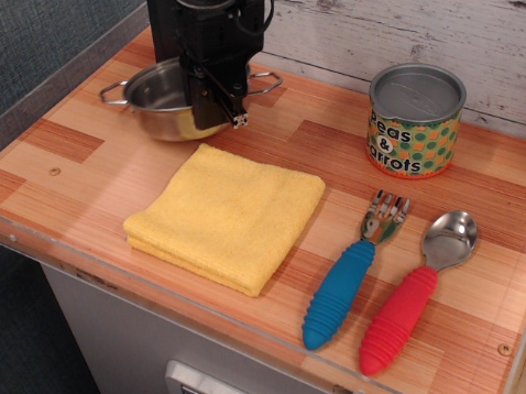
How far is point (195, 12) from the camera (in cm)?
41.0
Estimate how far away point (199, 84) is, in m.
0.444
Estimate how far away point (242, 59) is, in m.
0.437
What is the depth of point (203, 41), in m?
0.421
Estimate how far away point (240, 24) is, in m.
0.425
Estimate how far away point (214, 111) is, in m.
0.475
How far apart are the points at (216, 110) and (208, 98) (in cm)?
2.6
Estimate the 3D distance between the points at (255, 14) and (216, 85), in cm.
5.4
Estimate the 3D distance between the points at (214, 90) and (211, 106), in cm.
1.3
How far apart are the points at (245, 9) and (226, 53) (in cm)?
3.3
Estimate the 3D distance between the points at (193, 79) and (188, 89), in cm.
0.9
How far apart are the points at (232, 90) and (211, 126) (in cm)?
7.2
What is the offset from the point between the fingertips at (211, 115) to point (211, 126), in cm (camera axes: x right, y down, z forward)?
0.1, 0.9, -0.8
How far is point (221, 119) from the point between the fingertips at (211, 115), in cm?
1.2
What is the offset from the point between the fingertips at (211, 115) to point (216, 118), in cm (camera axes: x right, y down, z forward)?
0.5, 0.4, -1.2
